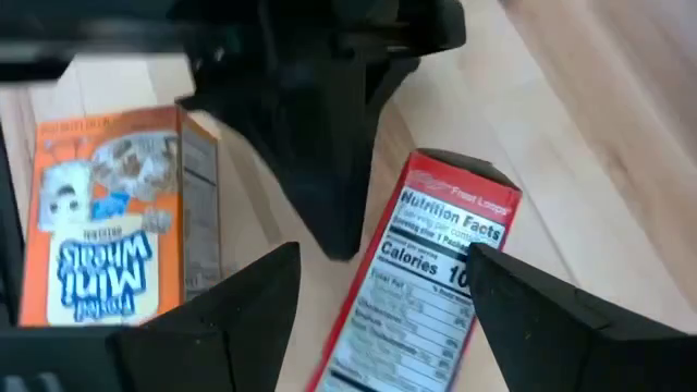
Compared with the fingertips, the box @ (124, 233) sits off to the side by 11.3cm left.
Measured along the approach axis, the fingertips are short of the box @ (124, 233) by 4.5cm.
